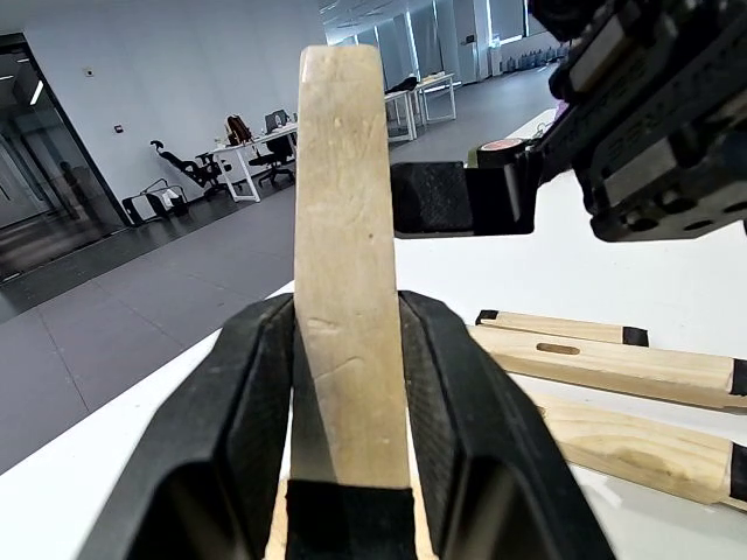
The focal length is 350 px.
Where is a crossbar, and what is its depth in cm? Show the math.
Pixel: (337, 222)
Edge pixels: (295, 304), (397, 302)
Apparent size = √((397 − 295)² + (304 − 302)²) = 102 px
True size ≈ 2.7 cm
Distance = focal length × true size ÷ apparent size = 350 × 2.7 ÷ 102 = 9.3 cm
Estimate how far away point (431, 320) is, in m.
0.078
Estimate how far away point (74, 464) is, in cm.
37.0
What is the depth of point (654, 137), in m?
0.084
